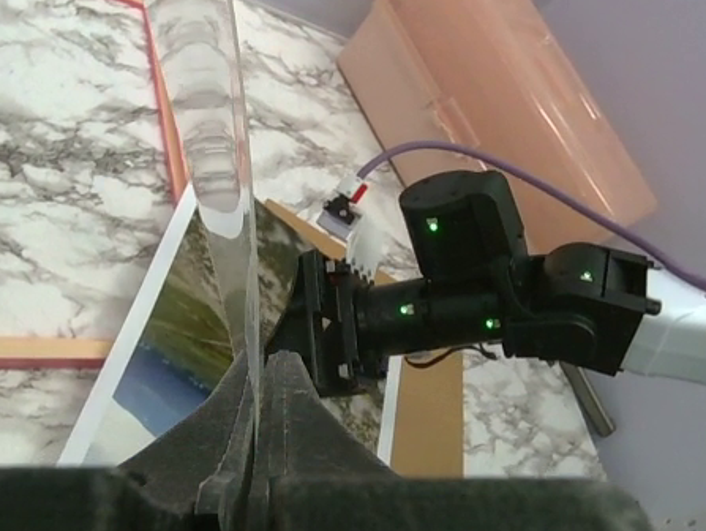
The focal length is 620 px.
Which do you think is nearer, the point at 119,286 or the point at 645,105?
the point at 119,286

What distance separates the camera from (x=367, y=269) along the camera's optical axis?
507mm

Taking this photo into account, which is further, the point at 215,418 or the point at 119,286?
the point at 119,286

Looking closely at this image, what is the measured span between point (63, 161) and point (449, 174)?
326 millimetres

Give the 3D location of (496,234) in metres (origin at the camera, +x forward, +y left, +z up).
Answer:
(0.415, -0.093, 0.020)

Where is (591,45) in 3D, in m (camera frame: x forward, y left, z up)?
(0.970, -0.356, 0.330)

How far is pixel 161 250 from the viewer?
1.671 ft

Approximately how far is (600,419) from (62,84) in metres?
0.806

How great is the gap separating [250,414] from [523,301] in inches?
13.65

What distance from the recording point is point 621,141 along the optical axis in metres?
0.930

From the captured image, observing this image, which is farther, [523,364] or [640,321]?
[523,364]

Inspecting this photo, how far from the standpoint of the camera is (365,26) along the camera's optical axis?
32.83 inches

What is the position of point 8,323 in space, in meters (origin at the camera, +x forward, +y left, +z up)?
(0.423, 0.248, -0.041)

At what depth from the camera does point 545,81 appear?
2.505 feet

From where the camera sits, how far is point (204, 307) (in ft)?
1.694

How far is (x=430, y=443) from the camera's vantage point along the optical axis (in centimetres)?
65.9

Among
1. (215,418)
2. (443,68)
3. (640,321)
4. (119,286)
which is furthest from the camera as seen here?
(443,68)

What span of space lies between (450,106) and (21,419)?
0.591 m

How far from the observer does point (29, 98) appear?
522 mm

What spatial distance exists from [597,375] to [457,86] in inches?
18.44

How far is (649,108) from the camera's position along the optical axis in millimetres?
907

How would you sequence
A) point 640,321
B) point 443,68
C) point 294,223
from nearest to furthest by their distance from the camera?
point 640,321 < point 294,223 < point 443,68

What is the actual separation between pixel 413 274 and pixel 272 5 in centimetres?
42.2
